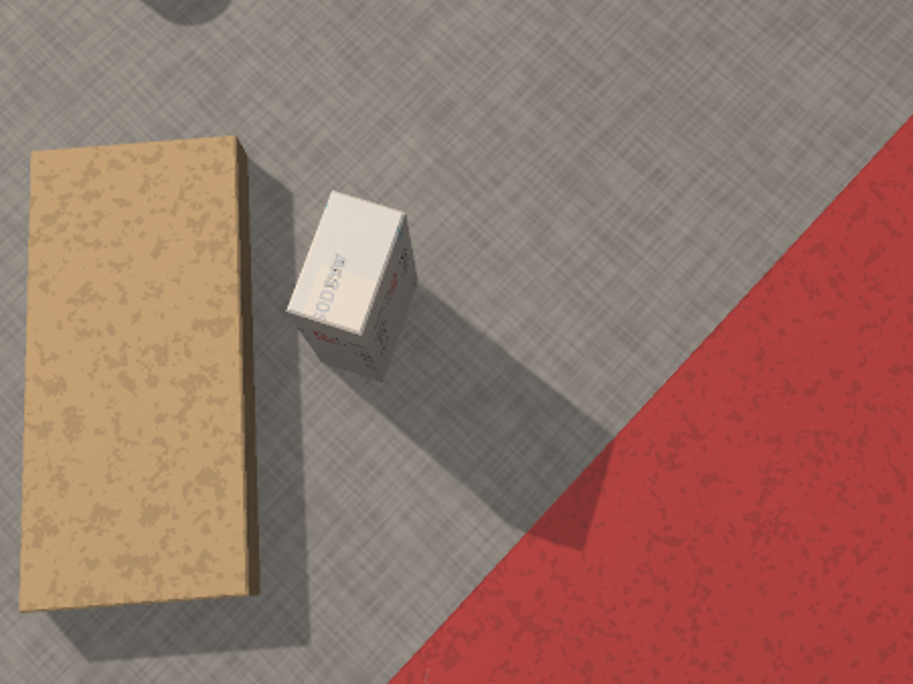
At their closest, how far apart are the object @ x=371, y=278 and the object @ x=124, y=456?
0.9 inches
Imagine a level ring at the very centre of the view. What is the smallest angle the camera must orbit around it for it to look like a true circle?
13°
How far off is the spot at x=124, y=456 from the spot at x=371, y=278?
4.2 inches
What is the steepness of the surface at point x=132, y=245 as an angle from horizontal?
0°
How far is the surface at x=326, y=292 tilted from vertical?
90°
